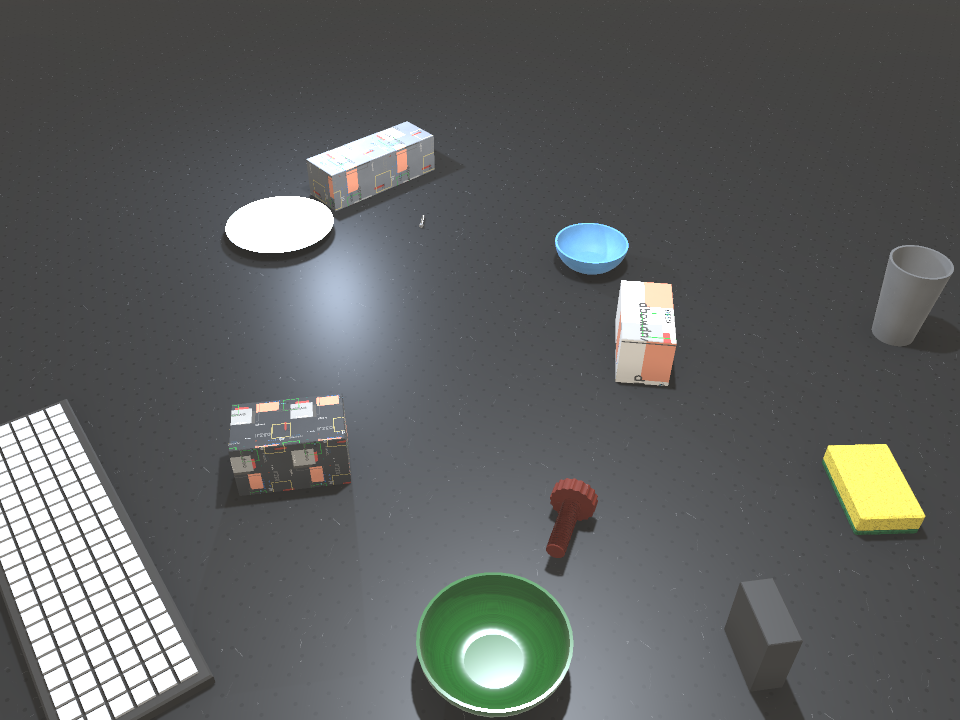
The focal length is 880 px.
The spot at [601, 525] sits 923 mm from the camera.
As far as I can tell, the bolt at [569, 510] is 896 mm from the camera.
In this image, the depth of the cup at [909, 292] is roughly 1089 mm.
Of the box at [370, 165] and the spot at [583, 87], nearest the camera position is the box at [370, 165].
